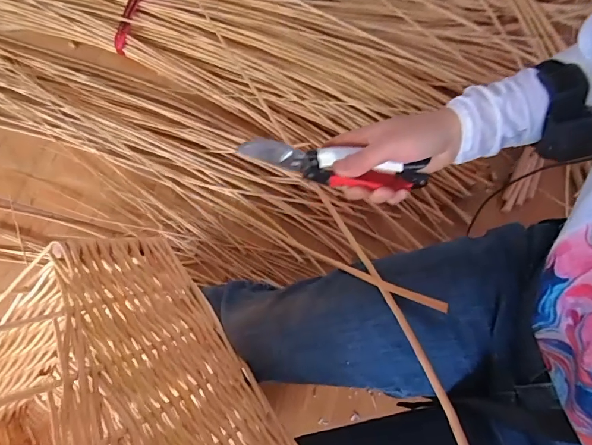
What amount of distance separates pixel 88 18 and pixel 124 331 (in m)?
0.99

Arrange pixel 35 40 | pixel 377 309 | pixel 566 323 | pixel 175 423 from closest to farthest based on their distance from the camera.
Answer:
pixel 566 323, pixel 175 423, pixel 377 309, pixel 35 40

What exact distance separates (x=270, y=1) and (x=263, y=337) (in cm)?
88.2

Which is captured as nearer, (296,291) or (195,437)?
(195,437)

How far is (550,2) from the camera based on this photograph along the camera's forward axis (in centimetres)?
96.2

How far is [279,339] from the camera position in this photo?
423 mm

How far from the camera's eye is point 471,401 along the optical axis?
0.40 m

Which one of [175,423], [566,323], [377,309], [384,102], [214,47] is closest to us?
[566,323]

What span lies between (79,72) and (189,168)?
430 millimetres

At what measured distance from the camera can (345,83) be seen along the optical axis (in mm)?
891

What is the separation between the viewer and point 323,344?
0.42 meters

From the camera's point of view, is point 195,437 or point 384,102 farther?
point 384,102

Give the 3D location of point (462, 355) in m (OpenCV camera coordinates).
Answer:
(0.176, 0.140, 0.416)

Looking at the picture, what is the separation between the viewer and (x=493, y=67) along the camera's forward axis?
0.93 m

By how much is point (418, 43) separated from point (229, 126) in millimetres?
504

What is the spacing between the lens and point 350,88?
88.6cm

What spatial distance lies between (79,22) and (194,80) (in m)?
0.38

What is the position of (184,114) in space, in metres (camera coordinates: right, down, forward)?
(-0.268, -0.259, 0.946)

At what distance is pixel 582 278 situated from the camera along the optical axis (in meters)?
0.30

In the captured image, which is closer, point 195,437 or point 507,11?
point 195,437

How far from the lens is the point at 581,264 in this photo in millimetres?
303

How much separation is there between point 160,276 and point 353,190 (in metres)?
0.25

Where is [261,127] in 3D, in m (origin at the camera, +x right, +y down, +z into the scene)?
(-0.082, -0.225, 0.935)
